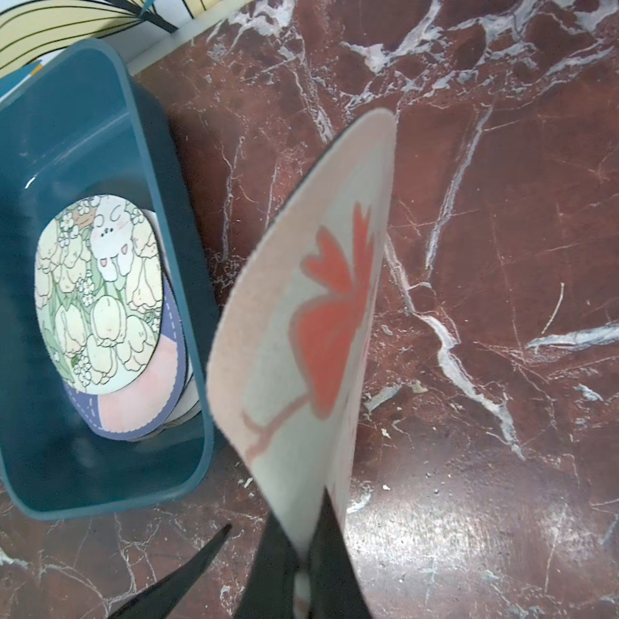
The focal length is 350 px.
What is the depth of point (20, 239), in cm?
39.5
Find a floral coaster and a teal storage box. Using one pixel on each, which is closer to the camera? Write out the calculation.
Floral coaster: at (99, 267), depth ~ 32.7 cm
Teal storage box: at (71, 140), depth ~ 36.8 cm
Compare the depths: 32.7 < 36.8
Answer: floral coaster
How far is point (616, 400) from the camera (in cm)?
22.4
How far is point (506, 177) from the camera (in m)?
0.244
